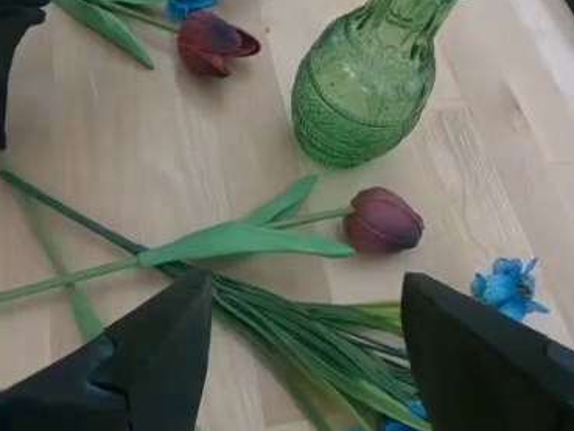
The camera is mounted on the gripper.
Is the spot at pixel (559, 190) more distant from the camera than 60 centimeters?
Answer: nope
From the camera's point of view, which is nearer: the spot at pixel (35, 3) or the spot at pixel (498, 341)?
Answer: the spot at pixel (498, 341)
Between the spot at pixel (83, 327) and the spot at pixel (559, 190), how far is it?
Answer: 32 centimeters
Q: distance between the spot at pixel (25, 209) and the spot at pixel (35, 3)?
Answer: 11 centimeters
Distance of the spot at pixel (196, 94) from the lens?
Answer: 31 centimeters
What is the true 3D distance from the spot at pixel (196, 94) to the spot at pixel (498, 341)?
Answer: 27 centimeters
